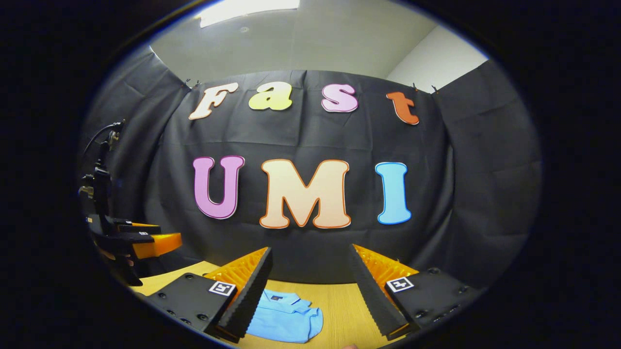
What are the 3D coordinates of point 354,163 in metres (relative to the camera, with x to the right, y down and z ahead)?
(0.178, -0.071, 0.613)

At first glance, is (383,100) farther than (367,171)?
Yes

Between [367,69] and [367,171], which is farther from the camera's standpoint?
[367,69]

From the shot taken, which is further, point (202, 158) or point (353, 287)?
point (202, 158)

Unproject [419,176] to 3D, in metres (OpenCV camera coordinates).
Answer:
(0.511, -0.012, 0.600)

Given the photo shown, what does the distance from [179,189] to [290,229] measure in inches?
21.64

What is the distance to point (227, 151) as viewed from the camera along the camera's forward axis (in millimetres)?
592

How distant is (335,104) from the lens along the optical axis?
68.7 centimetres

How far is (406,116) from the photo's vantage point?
682 millimetres

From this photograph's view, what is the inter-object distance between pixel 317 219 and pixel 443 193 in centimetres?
68.8

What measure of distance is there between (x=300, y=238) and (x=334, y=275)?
0.240 m

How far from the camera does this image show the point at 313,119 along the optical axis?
2.169ft

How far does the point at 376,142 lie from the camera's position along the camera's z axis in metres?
0.640

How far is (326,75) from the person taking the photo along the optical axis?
0.747 meters

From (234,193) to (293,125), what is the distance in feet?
1.336

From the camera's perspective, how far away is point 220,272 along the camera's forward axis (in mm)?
77

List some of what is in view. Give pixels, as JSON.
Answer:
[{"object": "ceiling light", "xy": [250, 9]}]

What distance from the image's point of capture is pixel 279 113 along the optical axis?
65.3 centimetres
